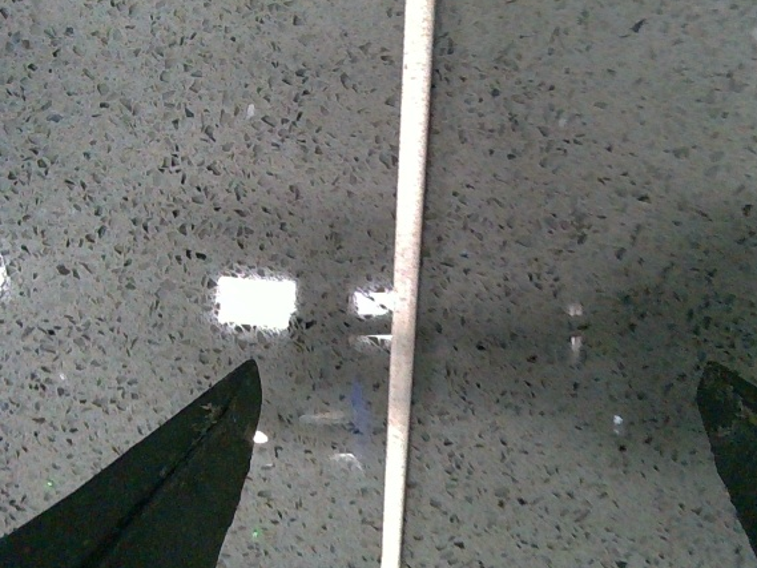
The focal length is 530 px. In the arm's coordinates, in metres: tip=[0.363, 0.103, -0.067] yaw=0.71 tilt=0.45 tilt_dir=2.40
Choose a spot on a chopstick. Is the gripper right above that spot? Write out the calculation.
Chopstick: at (410, 237)
Where the gripper would land: (464, 333)
Offset right in the image ≈ -0.014 m
Offset up in the image ≈ 0.025 m
Image right, in the arm's axes = (cos(yaw), sin(yaw)) = (cos(0.71), sin(0.71)) = (0.758, 0.652)
Image up, in the arm's axes = (-sin(yaw), cos(yaw)) = (-0.652, 0.758)
Move = offset right × image right + offset up × image up = -0.014 × (0.758, 0.652) + 0.025 × (-0.652, 0.758) = (-0.027, 0.010) m
Goal = tip + move = (0.363, 0.103) + (-0.027, 0.010) = (0.336, 0.113) m
Distance to move = √((-0.027)² + 0.010²) = 0.029 m
Lined up (within 0.02 m)? 0.029 ≥ 0.02, so no
